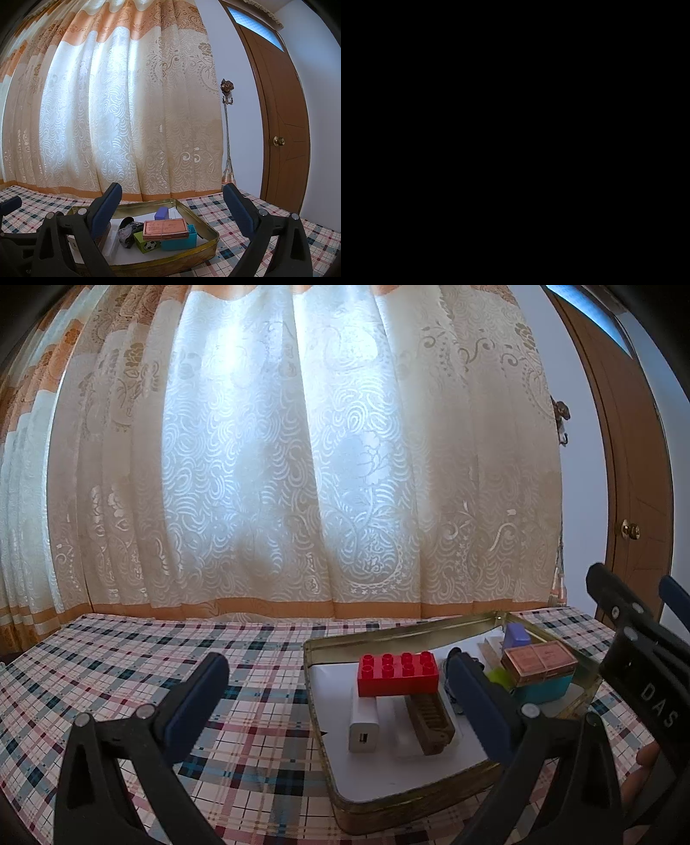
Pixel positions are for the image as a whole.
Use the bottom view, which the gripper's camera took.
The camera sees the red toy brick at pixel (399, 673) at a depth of 191 millimetres.
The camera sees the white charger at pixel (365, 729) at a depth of 167 millimetres.
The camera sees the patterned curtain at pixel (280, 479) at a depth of 362 millimetres.
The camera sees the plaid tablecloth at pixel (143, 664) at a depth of 287 millimetres.
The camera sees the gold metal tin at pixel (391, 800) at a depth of 98 millimetres.
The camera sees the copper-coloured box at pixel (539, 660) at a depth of 182 millimetres.
